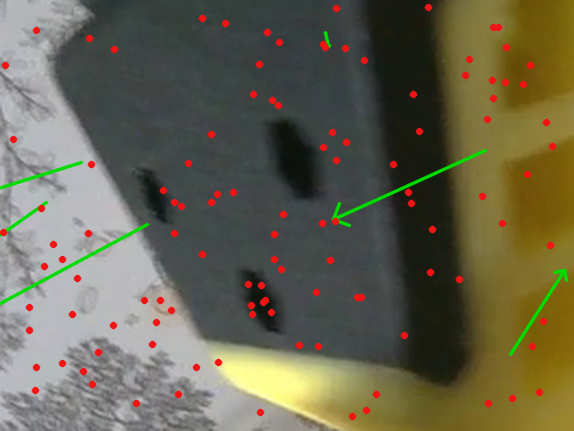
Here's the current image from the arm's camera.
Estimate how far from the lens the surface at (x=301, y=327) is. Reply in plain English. Approximately 64 millimeters.
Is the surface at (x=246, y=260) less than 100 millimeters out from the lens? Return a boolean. true
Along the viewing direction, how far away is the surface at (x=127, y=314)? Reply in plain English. 256 millimeters.
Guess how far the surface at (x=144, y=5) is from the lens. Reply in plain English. The depth is 65 millimeters.
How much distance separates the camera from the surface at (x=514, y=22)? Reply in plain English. Estimated at 59 millimeters.
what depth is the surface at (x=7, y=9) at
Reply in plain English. 290 millimeters.
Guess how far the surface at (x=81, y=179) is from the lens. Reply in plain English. About 270 millimeters from the camera.
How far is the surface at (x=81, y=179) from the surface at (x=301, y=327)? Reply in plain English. ~217 millimeters
